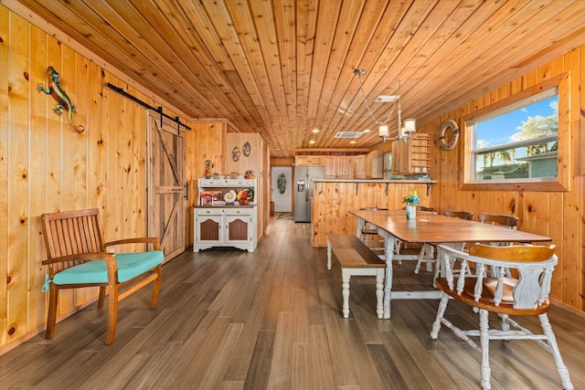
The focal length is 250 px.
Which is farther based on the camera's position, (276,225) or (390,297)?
(276,225)

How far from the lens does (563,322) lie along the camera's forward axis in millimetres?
2090

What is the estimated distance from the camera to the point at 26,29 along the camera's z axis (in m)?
1.85

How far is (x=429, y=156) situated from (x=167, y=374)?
4.85 m

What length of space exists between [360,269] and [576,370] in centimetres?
136

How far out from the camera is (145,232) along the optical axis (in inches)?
132

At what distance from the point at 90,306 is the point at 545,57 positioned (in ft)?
16.4

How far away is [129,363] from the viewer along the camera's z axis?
5.16 feet

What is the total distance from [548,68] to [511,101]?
47 cm

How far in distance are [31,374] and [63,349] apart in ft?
0.77

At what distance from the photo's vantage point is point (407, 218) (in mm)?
2869

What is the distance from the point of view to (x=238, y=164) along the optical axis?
497 cm

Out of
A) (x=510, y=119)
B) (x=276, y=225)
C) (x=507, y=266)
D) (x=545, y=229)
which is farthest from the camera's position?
(x=276, y=225)

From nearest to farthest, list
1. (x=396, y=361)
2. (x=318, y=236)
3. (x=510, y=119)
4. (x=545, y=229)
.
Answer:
1. (x=396, y=361)
2. (x=545, y=229)
3. (x=510, y=119)
4. (x=318, y=236)

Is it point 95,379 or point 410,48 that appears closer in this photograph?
point 95,379

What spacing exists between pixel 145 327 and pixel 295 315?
1200mm

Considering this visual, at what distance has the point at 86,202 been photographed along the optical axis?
7.84 ft

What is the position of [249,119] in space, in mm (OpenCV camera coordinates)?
(-833, -1456, 4836)

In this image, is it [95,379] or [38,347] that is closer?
[95,379]

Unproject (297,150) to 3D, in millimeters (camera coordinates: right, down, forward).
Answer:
(171, -1523, 8570)

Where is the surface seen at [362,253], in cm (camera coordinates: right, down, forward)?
(69, 58, 249)

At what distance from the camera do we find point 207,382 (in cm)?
143

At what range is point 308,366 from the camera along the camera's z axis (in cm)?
155
